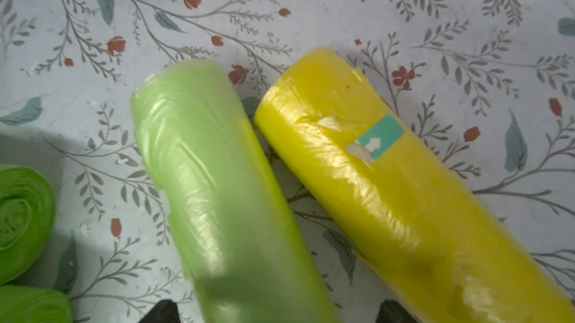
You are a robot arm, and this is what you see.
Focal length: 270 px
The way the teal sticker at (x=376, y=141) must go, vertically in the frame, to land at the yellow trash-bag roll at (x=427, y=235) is down.
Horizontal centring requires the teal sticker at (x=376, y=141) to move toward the left.
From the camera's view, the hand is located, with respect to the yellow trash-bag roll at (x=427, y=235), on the left.
